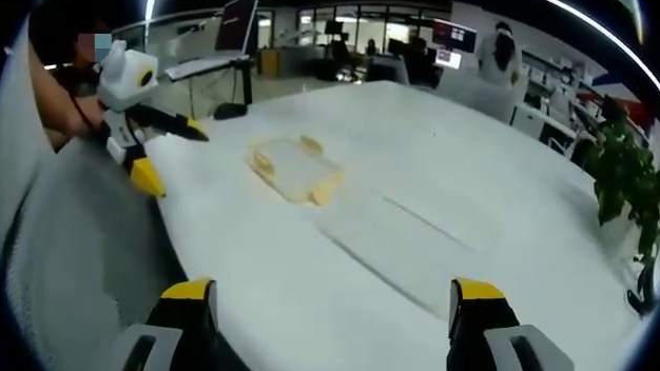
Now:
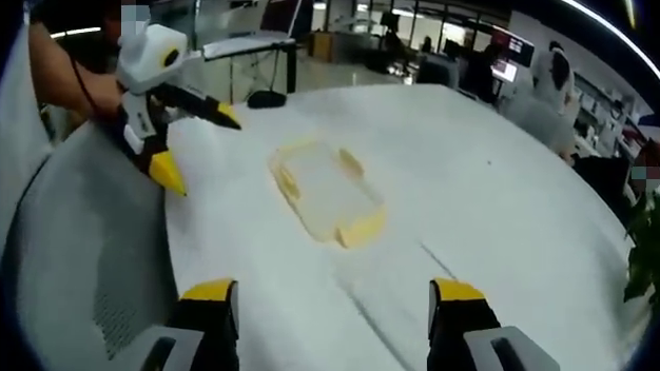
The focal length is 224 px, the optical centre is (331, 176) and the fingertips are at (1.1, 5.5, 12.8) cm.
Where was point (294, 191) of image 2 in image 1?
[269, 169]
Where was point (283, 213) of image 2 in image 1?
[261, 189]
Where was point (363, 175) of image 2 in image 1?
[325, 153]
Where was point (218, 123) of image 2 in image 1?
[188, 137]
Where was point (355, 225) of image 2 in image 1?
[324, 187]
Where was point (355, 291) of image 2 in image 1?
[332, 233]
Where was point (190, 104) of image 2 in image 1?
[162, 122]
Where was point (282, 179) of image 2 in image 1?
[256, 163]
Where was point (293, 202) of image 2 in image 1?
[269, 179]
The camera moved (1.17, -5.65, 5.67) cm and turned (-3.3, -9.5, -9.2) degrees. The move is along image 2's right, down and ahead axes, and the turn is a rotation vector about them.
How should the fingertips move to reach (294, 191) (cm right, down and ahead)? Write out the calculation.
Same point in image 1: (269, 169)
Lens distortion: small
Corrected for the turn = (269, 169) rotated by (3.3, 9.5, 9.2) degrees = (310, 150)
Shift in y = 150 - 191 = -41 px
Pixels from centre = 150 - 176 = -26 px
Depth = (focal length · move down - pixels from centre · move ahead) / shift = (224 · (-5.65) - (-26) · 5.67) / (-41) = (-1265.6 - (-147.42)) / (-41) = -1118.18 / (-41) = 27.3 cm
Right of the camera = (x - centre x) · depth / focal length = (294 - 331) · 27.3 / 224 = -4.5 cm
Down from the camera = (y - centre y) · depth / focal length = (191 - 176) · 27.3 / 224 = 1.8 cm
Offset = (right, down, depth) - fingertips = (-4.5, 1.8, 27.3) - (1.1, 5.5, 12.8) = (-5.6, -3.7, 14.5) cm
Is that point where the fingertips would close? no
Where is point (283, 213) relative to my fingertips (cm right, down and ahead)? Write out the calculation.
Same point in image 1: (261, 189)
Lens distortion: small
Corrected for the turn = (261, 189) rotated by (3.3, 9.5, 9.2) degrees = (300, 168)
Shift in y = 168 - 213 = -45 px
Pixels from centre = 168 - 176 = -8 px
Depth = (focal length · move down - pixels from centre · move ahead) / shift = (224 · (-5.65) - (-8) · 5.67) / (-45) = (-1265.6 - (-45.36)) / (-45) = -1220.24 / (-45) = 27.1 cm
Right of the camera ≈ -6.0 cm
Down from the camera ≈ 4.6 cm
Offset = (right, down, depth) - fingertips = (-6.0, 4.6, 27.1) - (1.1, 5.5, 12.8) = (-7.1, -0.9, 14.3) cm
Is that point where the fingertips would close? no
